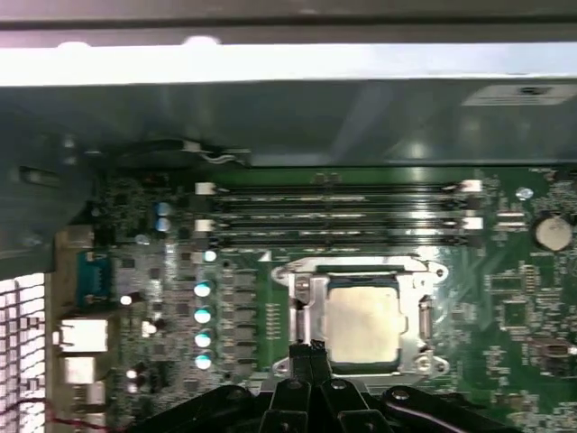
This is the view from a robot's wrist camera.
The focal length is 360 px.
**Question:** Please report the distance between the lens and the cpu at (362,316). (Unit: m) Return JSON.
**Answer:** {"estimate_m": 0.203}

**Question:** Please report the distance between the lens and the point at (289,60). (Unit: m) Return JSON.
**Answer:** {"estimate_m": 0.064}

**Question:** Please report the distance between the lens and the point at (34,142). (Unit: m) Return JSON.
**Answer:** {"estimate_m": 0.127}

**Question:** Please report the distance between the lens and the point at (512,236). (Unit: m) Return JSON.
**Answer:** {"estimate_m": 0.212}

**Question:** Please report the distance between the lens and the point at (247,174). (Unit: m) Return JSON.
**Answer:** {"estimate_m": 0.212}

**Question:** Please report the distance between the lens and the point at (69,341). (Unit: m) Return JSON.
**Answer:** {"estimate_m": 0.182}

